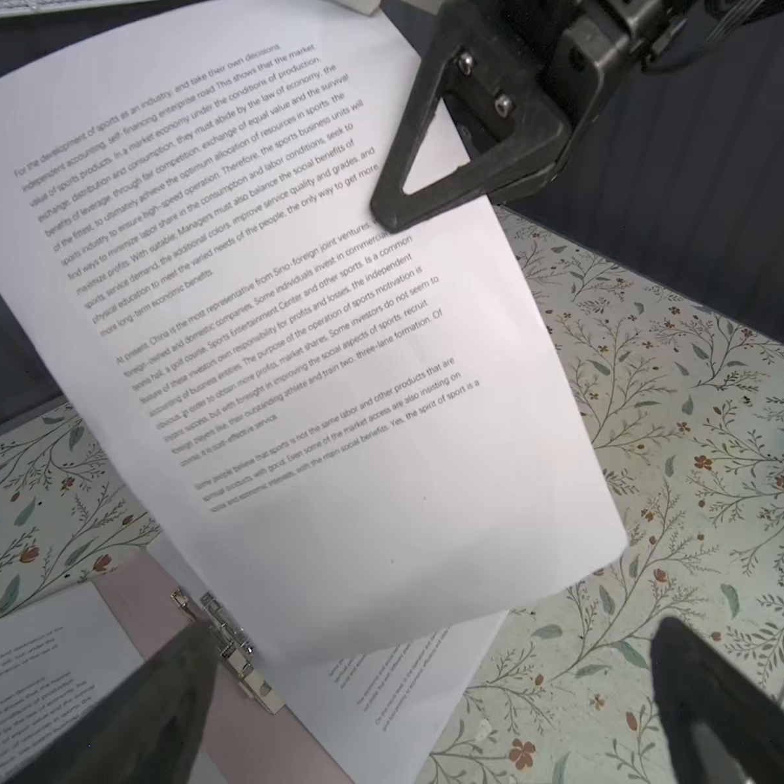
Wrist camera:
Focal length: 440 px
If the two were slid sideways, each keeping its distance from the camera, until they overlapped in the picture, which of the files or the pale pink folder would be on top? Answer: the files
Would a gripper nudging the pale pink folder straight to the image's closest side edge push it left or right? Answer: left
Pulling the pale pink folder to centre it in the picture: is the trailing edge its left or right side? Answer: left
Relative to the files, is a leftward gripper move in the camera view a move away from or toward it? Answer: toward
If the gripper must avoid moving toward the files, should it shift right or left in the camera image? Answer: right
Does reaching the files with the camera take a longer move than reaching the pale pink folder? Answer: no
